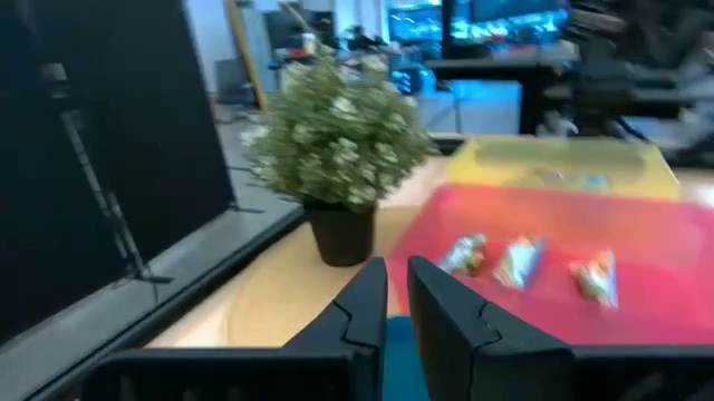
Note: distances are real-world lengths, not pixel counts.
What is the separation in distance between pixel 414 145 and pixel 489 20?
0.984 metres

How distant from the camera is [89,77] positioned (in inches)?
75.03

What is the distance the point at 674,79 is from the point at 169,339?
44.86 inches

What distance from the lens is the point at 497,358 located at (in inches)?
2.05

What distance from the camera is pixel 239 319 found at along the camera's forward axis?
36.0 centimetres

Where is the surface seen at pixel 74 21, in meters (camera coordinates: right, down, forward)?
(-1.467, -0.941, 1.835)

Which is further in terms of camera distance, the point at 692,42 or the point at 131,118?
the point at 131,118

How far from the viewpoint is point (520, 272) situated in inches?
13.80

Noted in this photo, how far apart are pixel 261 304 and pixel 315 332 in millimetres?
338

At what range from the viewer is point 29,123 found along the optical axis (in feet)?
5.504

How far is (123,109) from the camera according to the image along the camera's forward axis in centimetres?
206.7

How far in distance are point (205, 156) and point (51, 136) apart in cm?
96.1

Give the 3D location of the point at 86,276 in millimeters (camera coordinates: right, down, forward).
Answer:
(-1468, 388, 1918)

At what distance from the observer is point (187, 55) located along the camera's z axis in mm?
2454

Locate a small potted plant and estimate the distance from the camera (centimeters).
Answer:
(334,145), 32.4 centimeters

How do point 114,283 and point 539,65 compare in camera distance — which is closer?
point 539,65

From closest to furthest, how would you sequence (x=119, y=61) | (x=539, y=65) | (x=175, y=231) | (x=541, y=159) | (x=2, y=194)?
(x=541, y=159) < (x=539, y=65) < (x=2, y=194) < (x=119, y=61) < (x=175, y=231)

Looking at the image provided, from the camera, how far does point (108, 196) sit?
78.67 inches
